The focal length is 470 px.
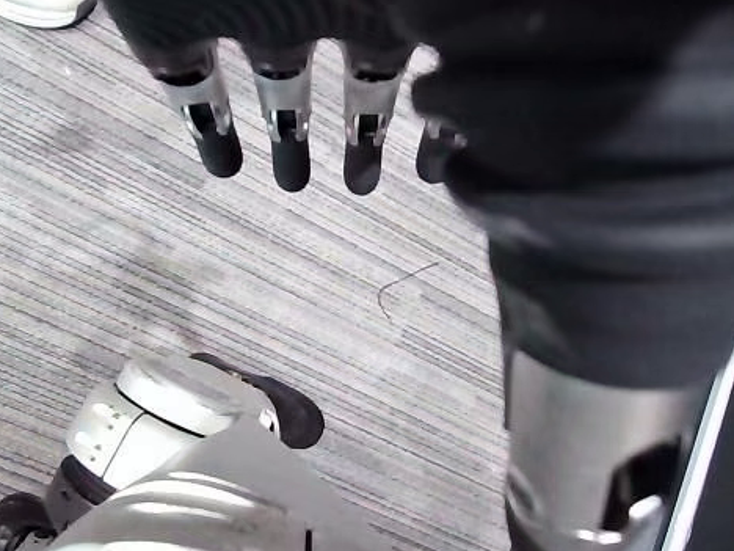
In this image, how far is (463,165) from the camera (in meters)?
0.07

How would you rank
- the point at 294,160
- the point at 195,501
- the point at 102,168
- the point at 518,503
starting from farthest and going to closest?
the point at 102,168, the point at 294,160, the point at 195,501, the point at 518,503

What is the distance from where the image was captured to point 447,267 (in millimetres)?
666

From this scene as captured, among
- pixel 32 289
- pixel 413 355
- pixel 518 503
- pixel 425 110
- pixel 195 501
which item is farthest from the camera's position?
pixel 413 355

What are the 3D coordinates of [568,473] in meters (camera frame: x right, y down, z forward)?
(0.034, 0.034, 0.082)

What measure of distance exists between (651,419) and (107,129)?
62.8 centimetres

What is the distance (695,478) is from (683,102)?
0.68 metres

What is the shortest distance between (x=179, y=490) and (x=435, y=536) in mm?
530

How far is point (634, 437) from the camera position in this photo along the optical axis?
76mm

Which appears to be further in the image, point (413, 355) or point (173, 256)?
point (413, 355)

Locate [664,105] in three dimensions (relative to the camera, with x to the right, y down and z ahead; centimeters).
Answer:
(3.0, -1.7, 5.1)

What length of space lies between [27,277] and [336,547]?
0.52 metres

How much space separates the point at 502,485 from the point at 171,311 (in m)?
0.48

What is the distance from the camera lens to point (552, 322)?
70mm

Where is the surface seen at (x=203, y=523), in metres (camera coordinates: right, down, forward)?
(-0.052, 0.079, 0.145)

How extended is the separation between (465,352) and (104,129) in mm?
533

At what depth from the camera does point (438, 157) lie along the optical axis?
185 mm

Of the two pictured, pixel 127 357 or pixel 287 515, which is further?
pixel 127 357

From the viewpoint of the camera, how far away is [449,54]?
0.06 meters

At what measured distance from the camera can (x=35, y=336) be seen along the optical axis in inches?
19.94

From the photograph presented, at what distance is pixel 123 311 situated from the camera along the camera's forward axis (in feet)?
1.75

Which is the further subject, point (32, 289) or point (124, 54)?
point (124, 54)

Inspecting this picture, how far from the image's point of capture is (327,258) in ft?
2.02
